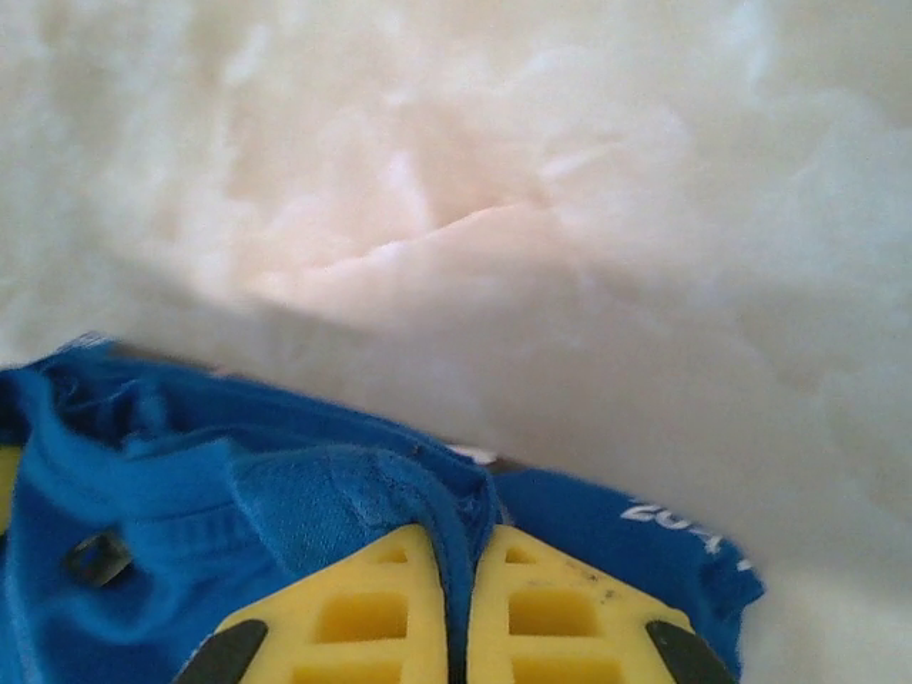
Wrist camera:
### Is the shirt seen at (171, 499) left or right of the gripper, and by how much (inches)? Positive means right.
-2.8

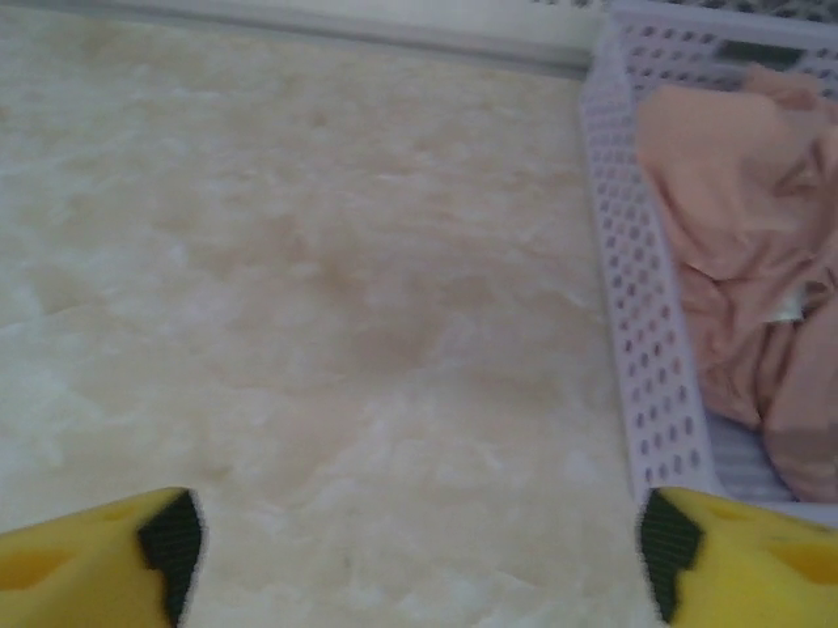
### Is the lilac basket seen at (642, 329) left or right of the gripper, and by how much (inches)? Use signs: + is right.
4.8

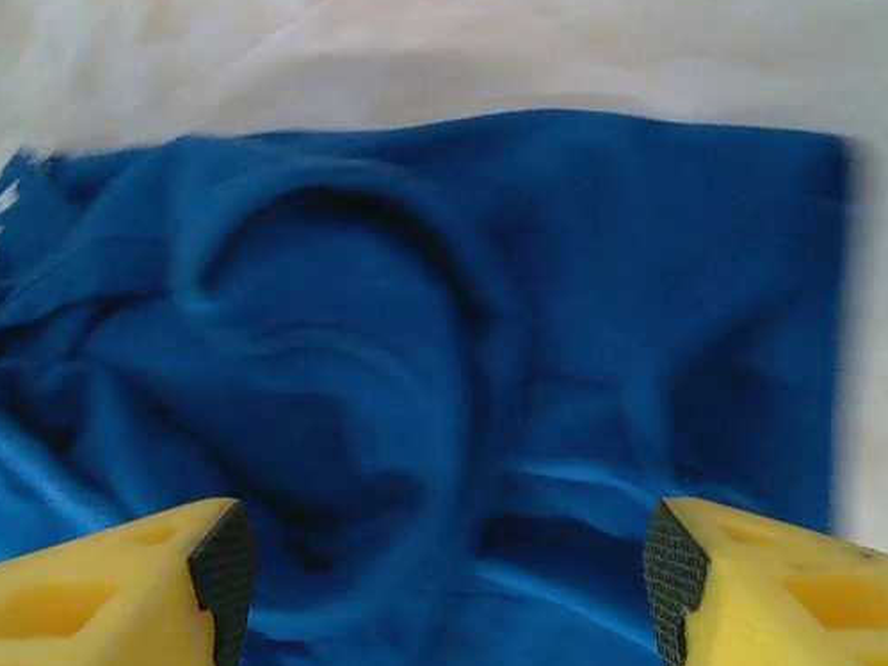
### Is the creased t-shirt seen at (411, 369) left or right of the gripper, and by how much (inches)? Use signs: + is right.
-0.4

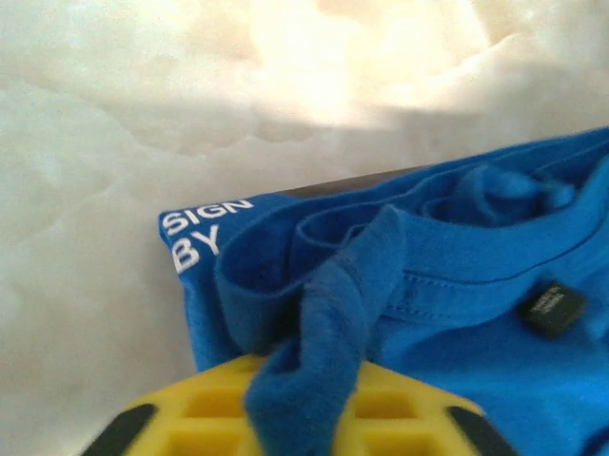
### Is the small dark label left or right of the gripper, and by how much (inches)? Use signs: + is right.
3.2

